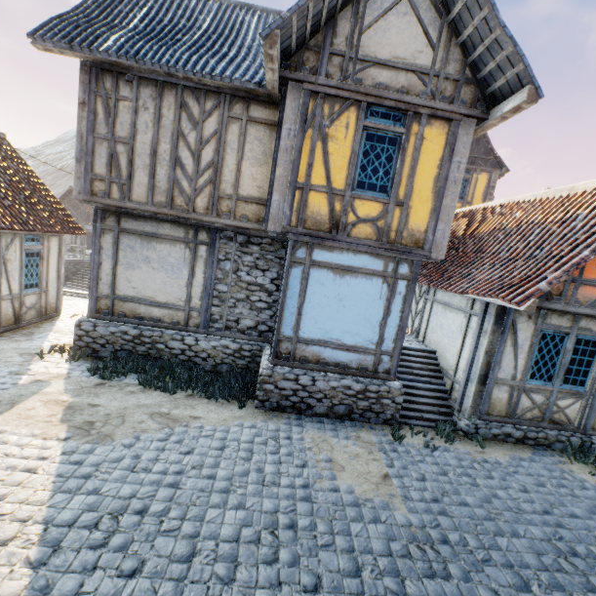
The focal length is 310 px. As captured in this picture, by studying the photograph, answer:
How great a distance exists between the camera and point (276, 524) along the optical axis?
4.21 m

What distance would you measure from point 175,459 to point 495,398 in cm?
712

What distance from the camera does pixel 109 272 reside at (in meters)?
8.22

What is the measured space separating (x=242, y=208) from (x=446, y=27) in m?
5.57

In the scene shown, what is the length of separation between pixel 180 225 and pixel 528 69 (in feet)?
25.8

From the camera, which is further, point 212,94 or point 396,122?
point 212,94

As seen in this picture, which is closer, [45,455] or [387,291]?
[45,455]

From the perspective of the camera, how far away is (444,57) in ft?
21.0

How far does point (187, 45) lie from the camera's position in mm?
7277

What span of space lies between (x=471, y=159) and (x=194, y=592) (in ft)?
71.2

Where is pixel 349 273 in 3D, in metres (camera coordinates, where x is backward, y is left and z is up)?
(-6.98, -1.16, 0.54)

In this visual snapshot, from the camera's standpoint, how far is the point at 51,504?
13.0 ft

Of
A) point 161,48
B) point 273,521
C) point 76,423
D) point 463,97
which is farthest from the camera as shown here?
point 161,48

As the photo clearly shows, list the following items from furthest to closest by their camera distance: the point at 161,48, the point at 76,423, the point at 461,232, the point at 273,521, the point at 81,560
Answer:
the point at 461,232
the point at 161,48
the point at 76,423
the point at 273,521
the point at 81,560

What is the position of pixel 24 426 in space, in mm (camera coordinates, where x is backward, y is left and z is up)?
(-5286, 4649, -2196)

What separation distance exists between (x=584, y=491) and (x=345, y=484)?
4916 mm

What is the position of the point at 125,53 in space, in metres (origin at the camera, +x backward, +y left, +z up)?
(-6.53, 3.59, 5.08)

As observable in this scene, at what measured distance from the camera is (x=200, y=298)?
845 cm

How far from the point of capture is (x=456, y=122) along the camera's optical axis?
663cm

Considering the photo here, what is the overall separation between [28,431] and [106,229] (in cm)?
493

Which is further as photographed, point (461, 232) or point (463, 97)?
point (461, 232)

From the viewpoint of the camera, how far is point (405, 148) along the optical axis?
21.9 feet

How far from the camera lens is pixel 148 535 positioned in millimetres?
3775
